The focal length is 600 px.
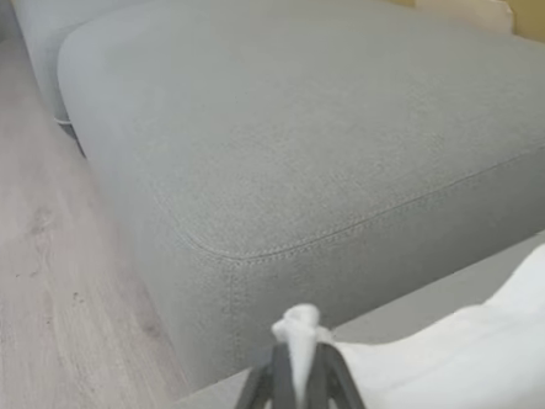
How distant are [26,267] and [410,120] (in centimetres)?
91.9

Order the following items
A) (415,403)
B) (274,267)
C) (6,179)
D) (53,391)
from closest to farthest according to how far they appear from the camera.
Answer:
(415,403), (274,267), (53,391), (6,179)

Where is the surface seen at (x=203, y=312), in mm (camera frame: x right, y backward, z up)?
(-63, -545, -98)

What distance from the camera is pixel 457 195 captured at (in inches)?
21.87

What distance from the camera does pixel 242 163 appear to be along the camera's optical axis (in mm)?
616

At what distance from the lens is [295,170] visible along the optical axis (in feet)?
1.913

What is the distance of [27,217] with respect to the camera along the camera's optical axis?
1.455 metres

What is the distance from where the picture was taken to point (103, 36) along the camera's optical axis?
121.8 centimetres

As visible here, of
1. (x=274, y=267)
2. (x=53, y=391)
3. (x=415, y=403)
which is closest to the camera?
(x=415, y=403)

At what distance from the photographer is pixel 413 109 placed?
64.2cm

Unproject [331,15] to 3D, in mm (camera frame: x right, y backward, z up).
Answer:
(96, -1025, 298)

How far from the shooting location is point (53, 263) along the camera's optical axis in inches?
48.93

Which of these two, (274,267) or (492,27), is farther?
(492,27)

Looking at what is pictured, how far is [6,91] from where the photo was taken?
2452 mm

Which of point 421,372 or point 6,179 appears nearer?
point 421,372

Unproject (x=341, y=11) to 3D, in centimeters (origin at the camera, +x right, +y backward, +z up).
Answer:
(11.5, -105.1, 31.2)

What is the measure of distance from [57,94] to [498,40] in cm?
114.9

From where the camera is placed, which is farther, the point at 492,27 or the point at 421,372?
the point at 492,27

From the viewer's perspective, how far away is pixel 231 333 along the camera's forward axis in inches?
20.73

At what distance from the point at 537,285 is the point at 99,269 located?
1.119 meters

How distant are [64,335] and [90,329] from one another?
1.75 inches

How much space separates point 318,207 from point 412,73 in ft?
0.862

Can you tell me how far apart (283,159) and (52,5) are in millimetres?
1386
